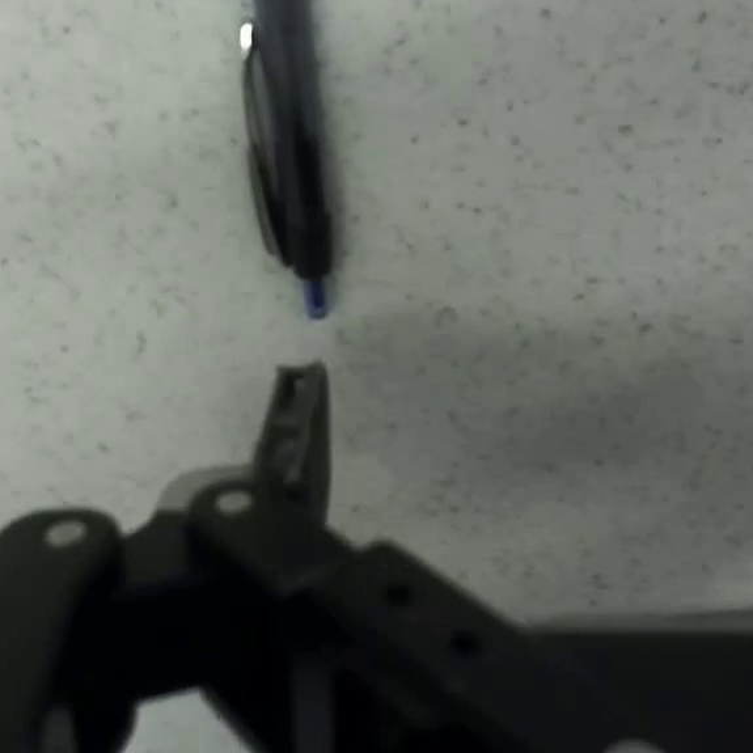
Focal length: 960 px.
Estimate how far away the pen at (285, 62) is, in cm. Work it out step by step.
True span ≈ 1.4 cm
Endpoints: (244, 66), (316, 60)
Span in the image = √((316 - 244)² + (66 - 60)²) = 72 px
Distance from the camera = focal length × true span / span in the image = 960 × 1.4 / 72 = 18.7 cm
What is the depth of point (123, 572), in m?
0.109
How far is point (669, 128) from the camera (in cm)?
18.8
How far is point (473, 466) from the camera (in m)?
0.221
